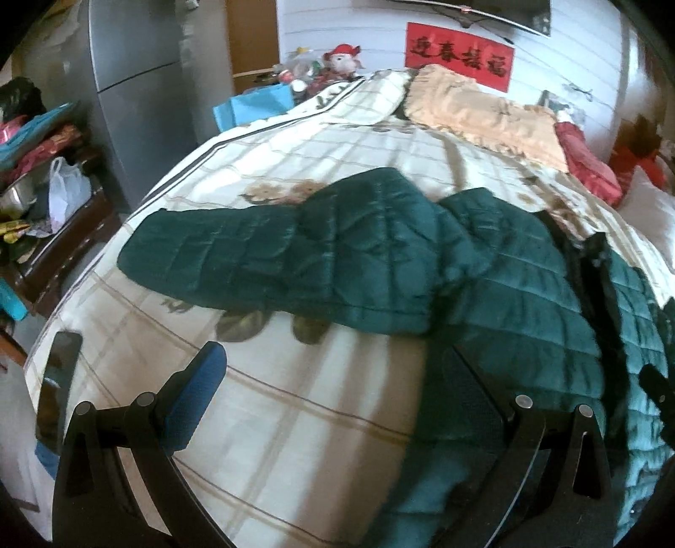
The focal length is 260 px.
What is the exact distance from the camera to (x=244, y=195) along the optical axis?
1.192ft

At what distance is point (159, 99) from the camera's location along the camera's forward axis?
892mm

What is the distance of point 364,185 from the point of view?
23.9cm

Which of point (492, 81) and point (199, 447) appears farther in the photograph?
point (492, 81)

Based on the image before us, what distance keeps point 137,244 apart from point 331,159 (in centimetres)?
35.2

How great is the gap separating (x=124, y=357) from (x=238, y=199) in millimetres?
268

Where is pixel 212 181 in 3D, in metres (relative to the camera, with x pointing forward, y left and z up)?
(0.388, 0.207, 0.161)

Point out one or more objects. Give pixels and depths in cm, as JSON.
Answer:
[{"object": "sleeve", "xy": [262, 253], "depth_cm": 23.5}]

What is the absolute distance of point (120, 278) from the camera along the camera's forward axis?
0.258m

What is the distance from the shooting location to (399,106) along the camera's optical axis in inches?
30.57

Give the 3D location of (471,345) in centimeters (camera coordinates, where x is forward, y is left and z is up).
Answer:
(16.9, -10.3, -5.2)

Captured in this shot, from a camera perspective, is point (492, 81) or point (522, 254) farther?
point (492, 81)

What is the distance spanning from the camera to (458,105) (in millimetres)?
689

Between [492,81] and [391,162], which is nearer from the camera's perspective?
[391,162]

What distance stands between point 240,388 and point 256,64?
5.064 ft

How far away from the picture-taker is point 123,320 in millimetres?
218

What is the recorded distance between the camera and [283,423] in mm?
165

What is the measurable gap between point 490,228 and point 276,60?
1380 millimetres
